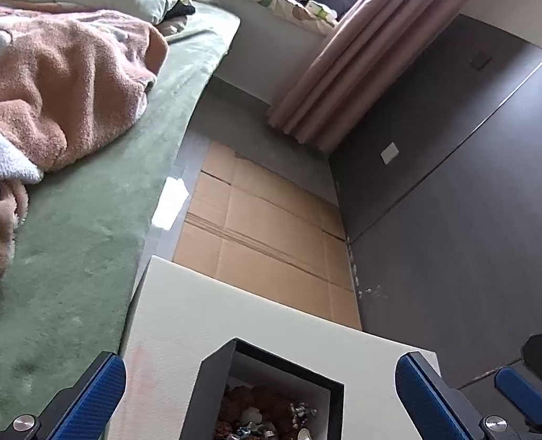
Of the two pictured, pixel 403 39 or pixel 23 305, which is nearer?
pixel 23 305

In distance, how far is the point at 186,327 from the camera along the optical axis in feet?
0.813

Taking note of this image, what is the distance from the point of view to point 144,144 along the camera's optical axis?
37.2cm

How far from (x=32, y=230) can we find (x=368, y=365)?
1.229ft

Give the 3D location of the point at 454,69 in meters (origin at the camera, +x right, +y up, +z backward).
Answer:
(0.795, 0.684, -1.141)

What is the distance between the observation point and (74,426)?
0.062 m

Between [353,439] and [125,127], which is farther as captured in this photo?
[125,127]

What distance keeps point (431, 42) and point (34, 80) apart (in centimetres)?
171.3

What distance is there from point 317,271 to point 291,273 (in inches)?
5.20

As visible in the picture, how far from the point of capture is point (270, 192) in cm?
128.5

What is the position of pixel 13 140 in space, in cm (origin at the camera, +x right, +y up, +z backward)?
(-21.2, 7.5, -20.1)

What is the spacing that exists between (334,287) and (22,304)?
1.044 m

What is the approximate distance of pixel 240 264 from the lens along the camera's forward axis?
947mm

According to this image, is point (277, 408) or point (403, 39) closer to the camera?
point (277, 408)

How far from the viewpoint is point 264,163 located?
4.612 ft

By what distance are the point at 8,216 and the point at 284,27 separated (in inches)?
60.01

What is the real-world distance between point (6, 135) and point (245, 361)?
0.264 meters

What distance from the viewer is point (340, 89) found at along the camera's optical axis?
142.7cm

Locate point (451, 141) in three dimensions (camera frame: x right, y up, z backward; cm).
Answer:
(66.0, 30.8, -103.5)

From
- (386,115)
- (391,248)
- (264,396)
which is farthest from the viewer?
(386,115)

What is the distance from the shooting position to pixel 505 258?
2.263 ft

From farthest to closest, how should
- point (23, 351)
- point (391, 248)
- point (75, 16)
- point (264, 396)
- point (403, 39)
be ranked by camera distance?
1. point (403, 39)
2. point (391, 248)
3. point (75, 16)
4. point (264, 396)
5. point (23, 351)

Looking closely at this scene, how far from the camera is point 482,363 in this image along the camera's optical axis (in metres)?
0.614
